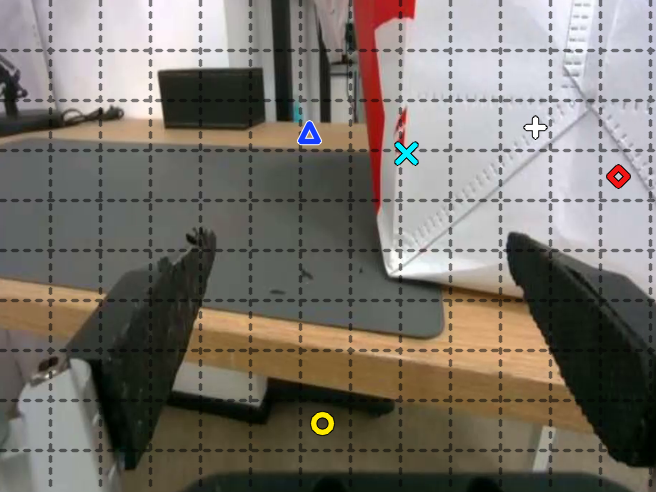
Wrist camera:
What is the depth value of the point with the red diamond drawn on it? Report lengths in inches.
Approx. 7.7 inches
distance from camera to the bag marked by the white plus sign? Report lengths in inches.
Approx. 8.1 inches
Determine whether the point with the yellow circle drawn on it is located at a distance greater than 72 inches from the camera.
No
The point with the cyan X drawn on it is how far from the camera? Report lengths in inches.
Approx. 9.5 inches
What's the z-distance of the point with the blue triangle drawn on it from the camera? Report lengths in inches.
Approx. 29.1 inches
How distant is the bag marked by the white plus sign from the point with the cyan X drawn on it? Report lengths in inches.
Approx. 3.1 inches
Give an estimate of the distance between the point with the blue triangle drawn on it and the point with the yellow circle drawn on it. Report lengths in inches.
Approx. 30.6 inches
